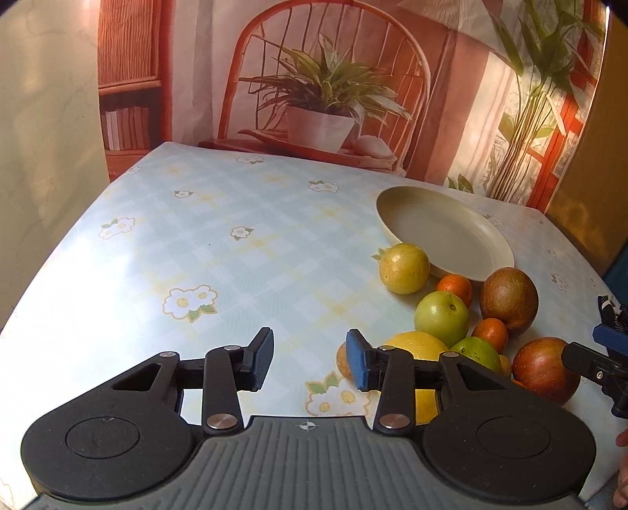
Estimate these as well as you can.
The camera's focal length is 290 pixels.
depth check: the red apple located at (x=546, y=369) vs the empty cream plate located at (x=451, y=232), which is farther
the empty cream plate

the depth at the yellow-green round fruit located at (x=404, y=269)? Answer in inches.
9.7 in

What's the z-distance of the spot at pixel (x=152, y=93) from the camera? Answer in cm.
48.3 cm

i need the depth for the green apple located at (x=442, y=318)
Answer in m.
0.207 m

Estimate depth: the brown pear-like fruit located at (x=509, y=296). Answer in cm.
21.5 cm

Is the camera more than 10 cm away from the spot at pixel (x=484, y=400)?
no

